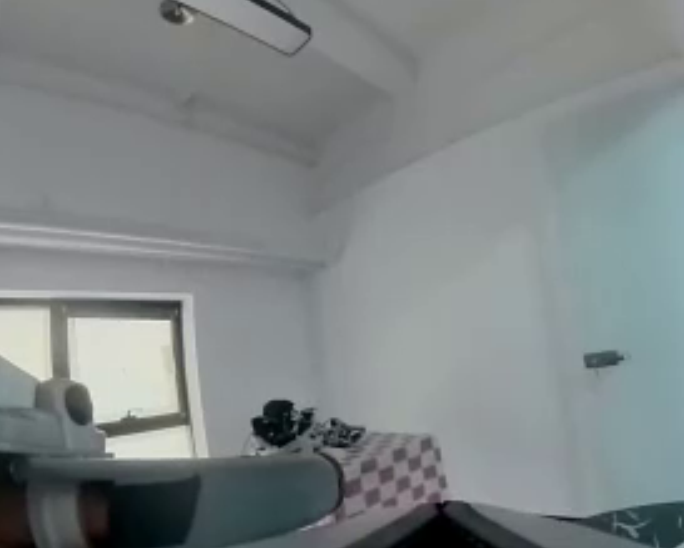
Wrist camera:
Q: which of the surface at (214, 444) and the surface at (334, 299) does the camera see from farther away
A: I think the surface at (334, 299).
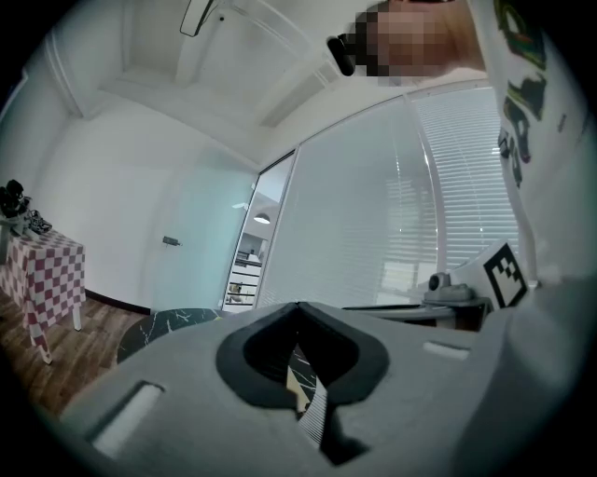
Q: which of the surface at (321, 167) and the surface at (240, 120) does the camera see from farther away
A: I think the surface at (240, 120).
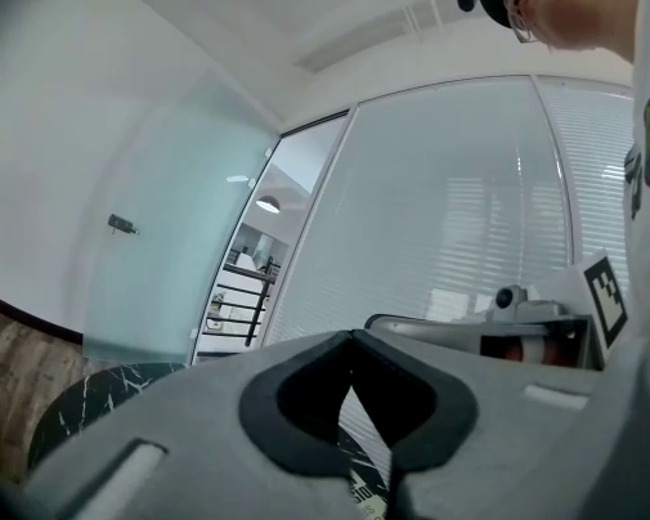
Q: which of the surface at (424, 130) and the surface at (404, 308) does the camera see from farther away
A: I think the surface at (424, 130).
